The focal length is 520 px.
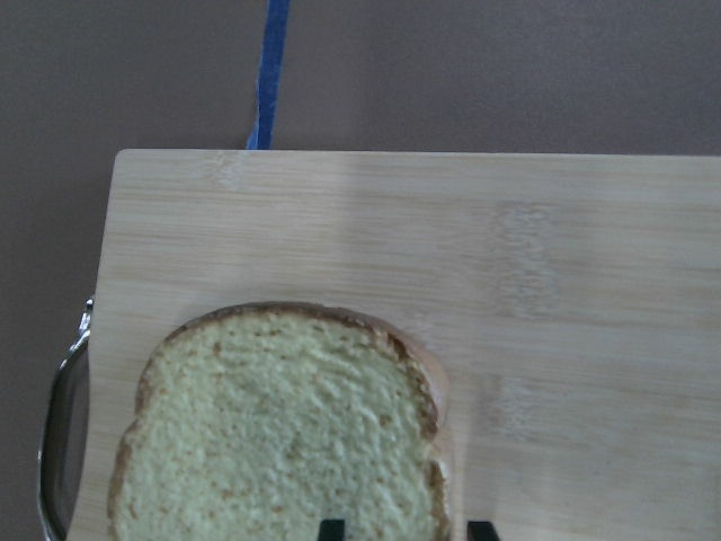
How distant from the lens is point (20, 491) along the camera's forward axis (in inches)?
8.73

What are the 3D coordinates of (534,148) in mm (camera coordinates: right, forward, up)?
(63, 189, 44)

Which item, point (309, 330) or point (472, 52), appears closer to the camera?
point (309, 330)

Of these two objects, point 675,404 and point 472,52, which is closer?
point 675,404

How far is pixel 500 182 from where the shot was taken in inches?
6.99

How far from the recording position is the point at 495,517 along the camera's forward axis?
0.166 meters

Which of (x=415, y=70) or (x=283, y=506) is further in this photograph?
(x=415, y=70)

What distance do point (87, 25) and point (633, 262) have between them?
257 mm

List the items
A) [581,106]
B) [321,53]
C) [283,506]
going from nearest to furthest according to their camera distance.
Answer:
[283,506] < [581,106] < [321,53]

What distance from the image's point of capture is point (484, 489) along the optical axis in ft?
0.550

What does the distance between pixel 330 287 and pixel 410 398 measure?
0.050 meters

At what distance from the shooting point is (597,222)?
6.72 inches

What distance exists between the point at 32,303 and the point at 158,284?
76mm

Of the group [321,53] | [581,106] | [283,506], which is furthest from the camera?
[321,53]

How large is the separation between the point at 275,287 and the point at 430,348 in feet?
0.197

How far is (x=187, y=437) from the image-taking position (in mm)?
170

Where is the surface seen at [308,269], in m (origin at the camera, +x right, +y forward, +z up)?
(-0.019, 0.188, 0.000)

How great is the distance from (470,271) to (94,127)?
18.2 cm

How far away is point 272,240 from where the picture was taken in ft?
0.633

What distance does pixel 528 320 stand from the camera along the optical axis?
170mm

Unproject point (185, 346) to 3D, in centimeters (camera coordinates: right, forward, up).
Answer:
(-5.9, 17.4, -2.6)

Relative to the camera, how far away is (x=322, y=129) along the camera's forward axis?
0.210 m

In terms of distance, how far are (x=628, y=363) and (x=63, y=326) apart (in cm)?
22.3
